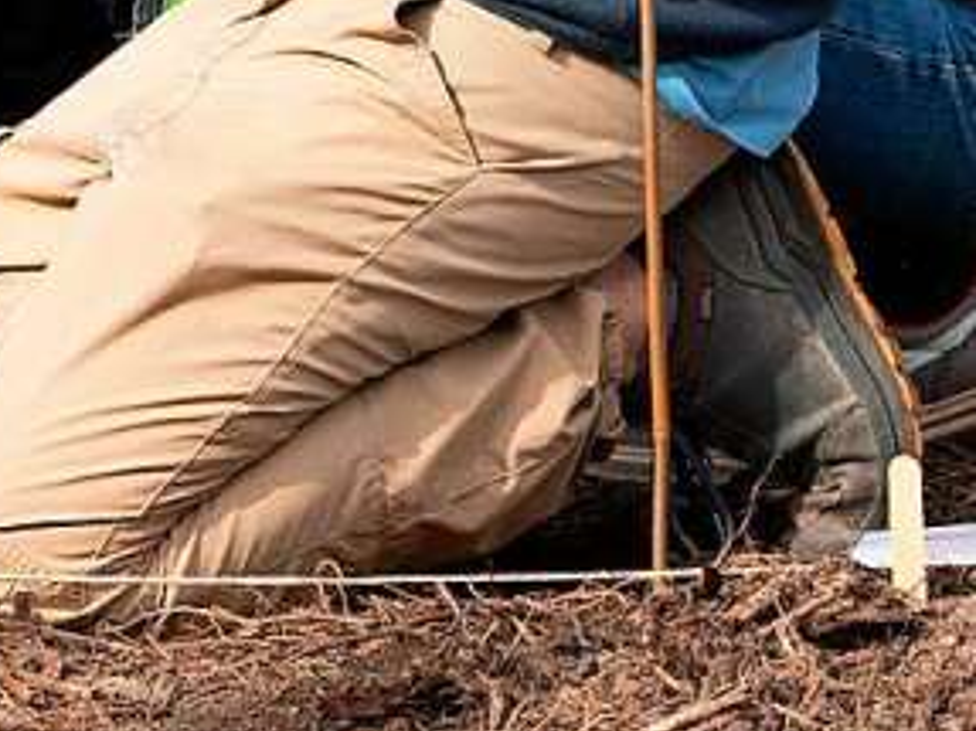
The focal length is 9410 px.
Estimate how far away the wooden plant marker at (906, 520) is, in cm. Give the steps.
Edges: (905, 456), (910, 603)
Actual span across the view ≈ 10.5 cm
Apparent span = √((910 − 905)² + (603 − 456)²) = 147 px
Distance from the camera = focal length × actual span ÷ apparent span = 9410 × 10.5 ÷ 147 = 672.1 cm
